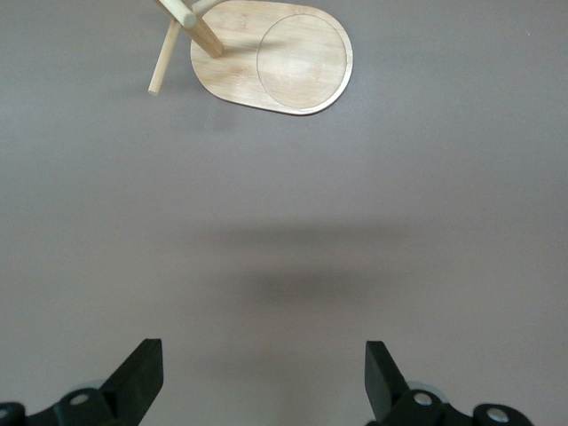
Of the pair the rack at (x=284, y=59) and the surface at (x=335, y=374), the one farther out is the surface at (x=335, y=374).
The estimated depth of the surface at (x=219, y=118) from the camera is 19.0 inches.
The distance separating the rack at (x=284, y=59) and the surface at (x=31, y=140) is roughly 15.4 inches.
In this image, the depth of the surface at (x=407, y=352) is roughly 20.6 inches.
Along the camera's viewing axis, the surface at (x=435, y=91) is 18.0 inches out.
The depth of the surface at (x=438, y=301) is 19.9 inches.
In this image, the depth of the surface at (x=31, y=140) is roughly 20.0 inches.
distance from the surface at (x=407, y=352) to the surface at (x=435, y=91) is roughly 15.0 inches
